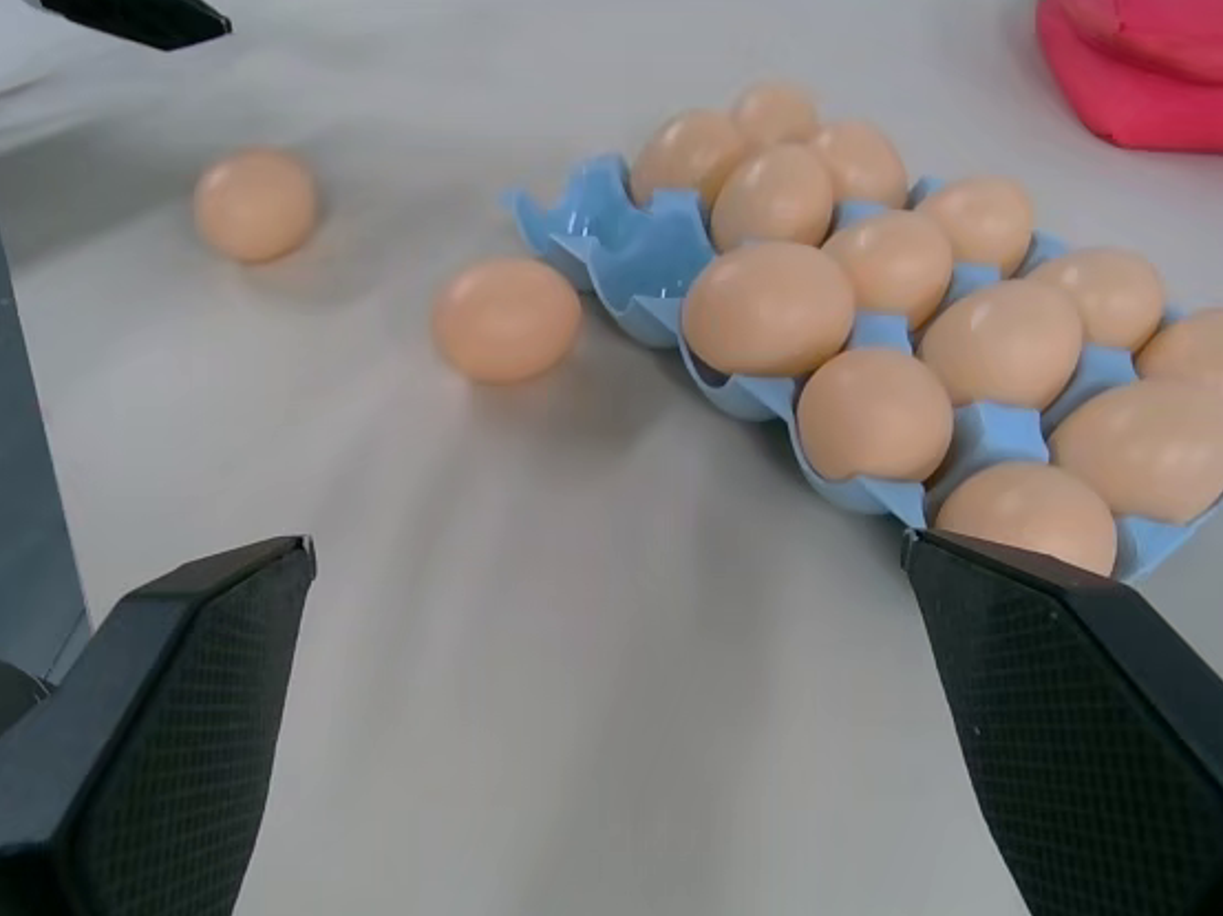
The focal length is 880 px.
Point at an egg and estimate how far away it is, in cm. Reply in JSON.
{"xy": [875, 416], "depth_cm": 23.6}
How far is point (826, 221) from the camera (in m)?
0.31
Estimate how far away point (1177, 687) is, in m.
0.06
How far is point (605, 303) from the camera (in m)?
0.30
